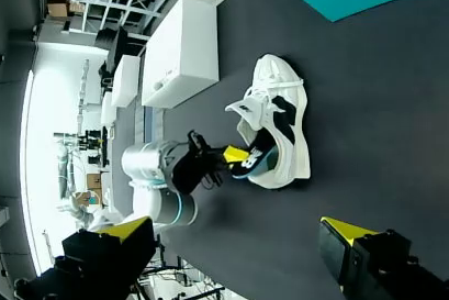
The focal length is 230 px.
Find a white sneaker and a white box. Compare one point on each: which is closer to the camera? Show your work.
White sneaker: pixel (272, 106), depth ≈ 43.5 cm
White box: pixel (180, 67), depth ≈ 62.2 cm
Depths: 43.5 < 62.2
Closer: white sneaker
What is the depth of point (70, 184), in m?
2.01
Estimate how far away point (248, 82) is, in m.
0.60
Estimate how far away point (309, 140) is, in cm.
45.4
